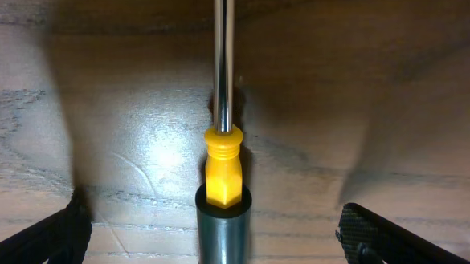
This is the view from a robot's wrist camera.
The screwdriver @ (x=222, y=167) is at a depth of 7.2 centimeters.
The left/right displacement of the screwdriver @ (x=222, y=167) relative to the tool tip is 0.3 centimeters right.
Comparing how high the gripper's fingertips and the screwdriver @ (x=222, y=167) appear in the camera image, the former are lower.
